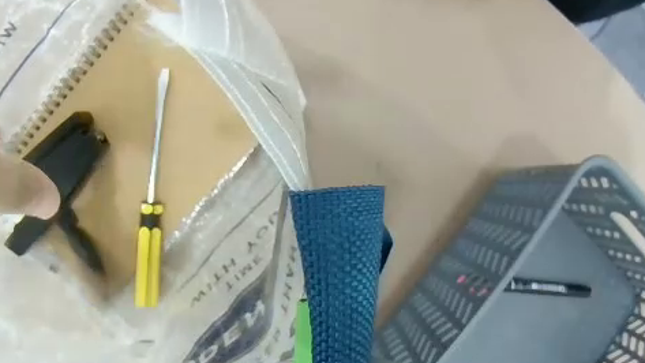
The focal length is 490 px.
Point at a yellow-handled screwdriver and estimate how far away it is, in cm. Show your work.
Location: (150, 236)
Endpoints: (146, 306), (158, 75)
Span in the image = sqrt((158 - 146)**2 + (306 - 75)**2) = 231 px
Physical span ~ 17.6 cm
Depth = focal length * physical span / span in the image = 490 * 17.6 / 231 = 37.3 cm
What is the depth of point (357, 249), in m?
0.091
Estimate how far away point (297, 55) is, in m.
0.359
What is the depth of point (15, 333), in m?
0.387
